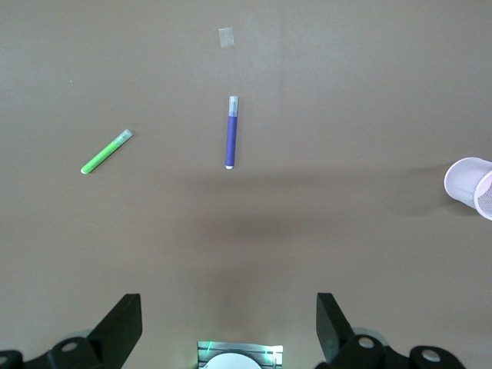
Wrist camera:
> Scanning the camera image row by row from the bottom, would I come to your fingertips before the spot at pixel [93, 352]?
no
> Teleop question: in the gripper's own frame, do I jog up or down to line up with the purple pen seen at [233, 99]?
up
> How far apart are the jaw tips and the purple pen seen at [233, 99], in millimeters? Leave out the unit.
428
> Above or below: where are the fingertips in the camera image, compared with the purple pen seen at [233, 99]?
below
